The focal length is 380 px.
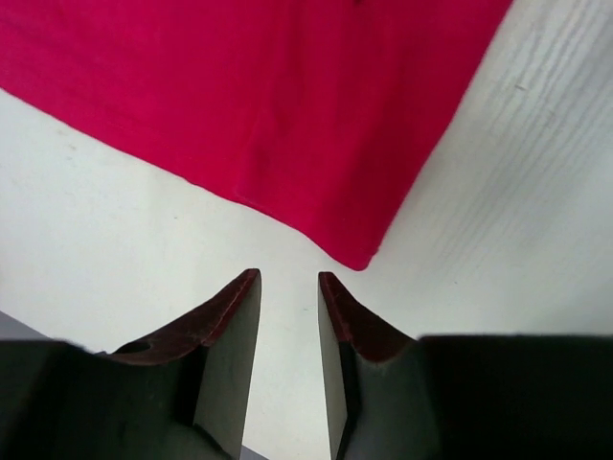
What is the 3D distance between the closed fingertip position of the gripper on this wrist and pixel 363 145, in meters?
0.07

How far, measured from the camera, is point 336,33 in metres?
0.15

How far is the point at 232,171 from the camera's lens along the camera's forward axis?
7.99 inches

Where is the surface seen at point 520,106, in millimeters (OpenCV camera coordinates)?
(86, -51, 145)

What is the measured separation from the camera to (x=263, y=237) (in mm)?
222

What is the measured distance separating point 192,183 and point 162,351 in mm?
162

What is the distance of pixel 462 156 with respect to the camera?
0.531ft

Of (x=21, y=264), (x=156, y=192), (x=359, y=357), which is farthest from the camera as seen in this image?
(x=21, y=264)

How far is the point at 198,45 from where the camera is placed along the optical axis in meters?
0.17

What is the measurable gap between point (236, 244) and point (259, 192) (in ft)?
0.15

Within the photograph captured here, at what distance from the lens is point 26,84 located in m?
0.22

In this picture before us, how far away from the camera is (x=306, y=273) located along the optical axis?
225mm

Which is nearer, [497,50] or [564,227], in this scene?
[497,50]

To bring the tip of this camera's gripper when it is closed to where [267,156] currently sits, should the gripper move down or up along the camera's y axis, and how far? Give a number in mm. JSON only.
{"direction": "up", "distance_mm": 57}

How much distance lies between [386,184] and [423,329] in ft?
0.30

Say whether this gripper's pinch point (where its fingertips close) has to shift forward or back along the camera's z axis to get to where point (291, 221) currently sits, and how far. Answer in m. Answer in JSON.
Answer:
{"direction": "forward", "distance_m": 0.059}

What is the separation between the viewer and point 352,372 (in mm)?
69

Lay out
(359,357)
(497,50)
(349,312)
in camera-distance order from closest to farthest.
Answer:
(359,357)
(349,312)
(497,50)

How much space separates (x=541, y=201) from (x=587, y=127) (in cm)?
3.3

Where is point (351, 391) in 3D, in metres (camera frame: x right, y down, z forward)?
(0.009, 0.030, 0.071)

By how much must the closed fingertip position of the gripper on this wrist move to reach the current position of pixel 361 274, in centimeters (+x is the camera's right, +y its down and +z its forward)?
(3.9, 0.5, 6.2)

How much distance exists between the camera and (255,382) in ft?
0.98

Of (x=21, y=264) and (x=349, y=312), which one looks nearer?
(x=349, y=312)

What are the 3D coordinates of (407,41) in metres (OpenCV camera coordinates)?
(0.041, -0.076, 0.144)

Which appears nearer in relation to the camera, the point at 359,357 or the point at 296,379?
the point at 359,357

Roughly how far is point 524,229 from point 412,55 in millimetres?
92

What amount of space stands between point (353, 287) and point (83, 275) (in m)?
0.23
